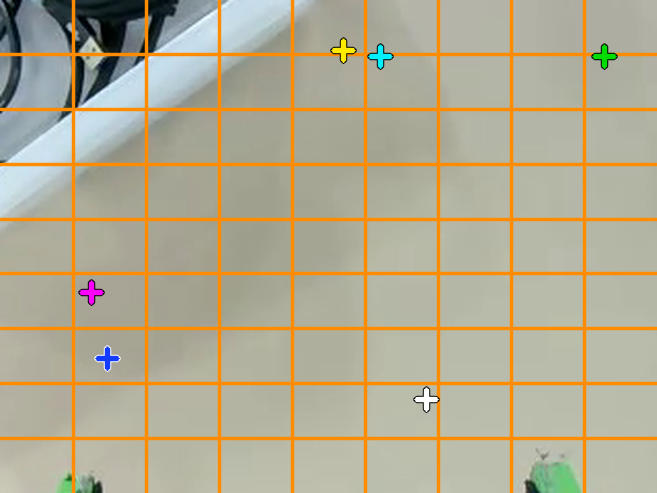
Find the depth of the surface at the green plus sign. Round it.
37 cm
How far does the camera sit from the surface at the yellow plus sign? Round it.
37 cm
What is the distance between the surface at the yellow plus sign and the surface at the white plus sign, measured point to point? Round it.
18 cm
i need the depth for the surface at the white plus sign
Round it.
37 cm
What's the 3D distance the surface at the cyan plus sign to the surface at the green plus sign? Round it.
12 cm
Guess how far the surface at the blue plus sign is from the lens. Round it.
38 cm
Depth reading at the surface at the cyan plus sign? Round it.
37 cm
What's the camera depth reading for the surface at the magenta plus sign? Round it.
38 cm
